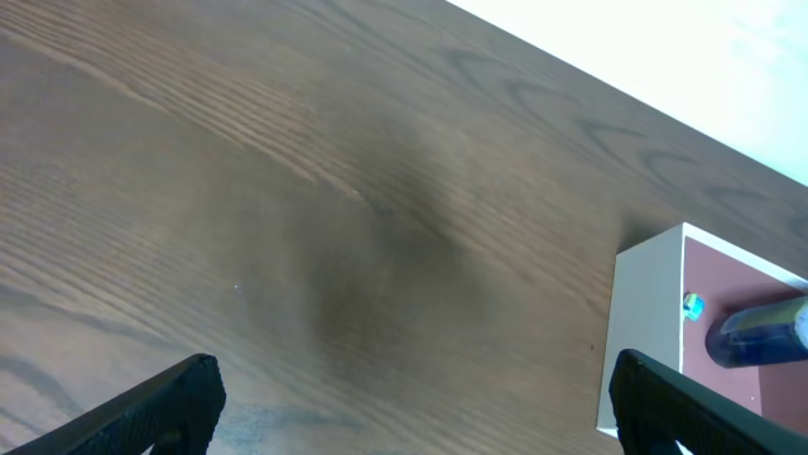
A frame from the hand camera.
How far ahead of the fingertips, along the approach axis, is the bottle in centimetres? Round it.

Estimated 22 cm.

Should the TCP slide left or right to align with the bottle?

Right, that's it.

